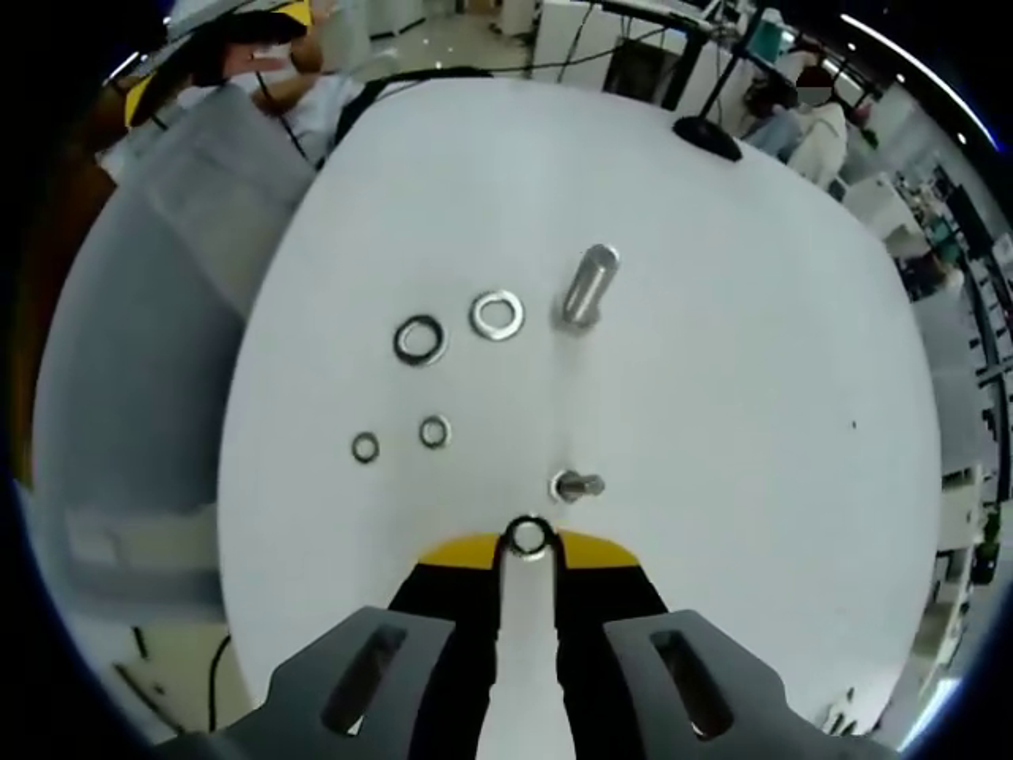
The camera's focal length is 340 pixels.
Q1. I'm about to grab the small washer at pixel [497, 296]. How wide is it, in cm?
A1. Around 3.4 centimetres, I'd say.

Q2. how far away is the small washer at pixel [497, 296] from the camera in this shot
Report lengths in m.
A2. Estimated at 0.218 metres.

